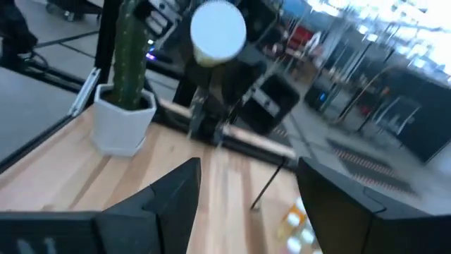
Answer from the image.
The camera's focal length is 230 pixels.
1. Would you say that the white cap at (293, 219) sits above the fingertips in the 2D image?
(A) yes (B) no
B
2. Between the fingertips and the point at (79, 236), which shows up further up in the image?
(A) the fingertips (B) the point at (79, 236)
A
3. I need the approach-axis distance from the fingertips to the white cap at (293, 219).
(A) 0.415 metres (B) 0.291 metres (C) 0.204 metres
B
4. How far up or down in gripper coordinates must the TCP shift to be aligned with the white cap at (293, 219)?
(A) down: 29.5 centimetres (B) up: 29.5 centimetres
A
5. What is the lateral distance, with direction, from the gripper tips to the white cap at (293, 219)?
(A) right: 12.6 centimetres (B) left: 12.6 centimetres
A
